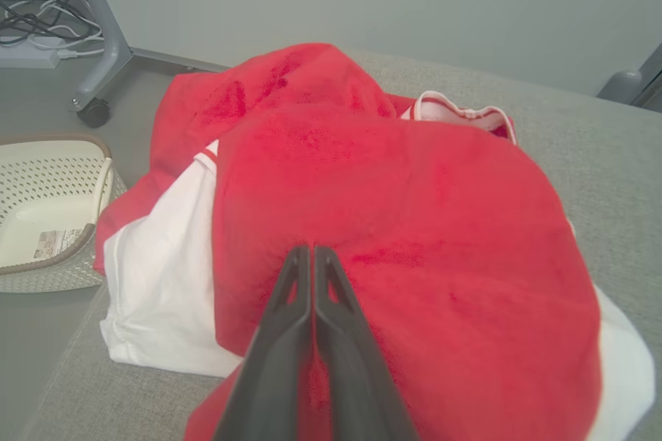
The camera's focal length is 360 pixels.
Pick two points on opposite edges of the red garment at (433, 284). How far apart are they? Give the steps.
Real size ≈ 27.2 cm
Opposite edges: (156, 118), (599, 384)
Size in the image = √((599 − 156)² + (384 − 118)²) = 517 px
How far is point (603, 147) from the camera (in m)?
0.259
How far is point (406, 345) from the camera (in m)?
0.114
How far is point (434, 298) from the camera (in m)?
0.128
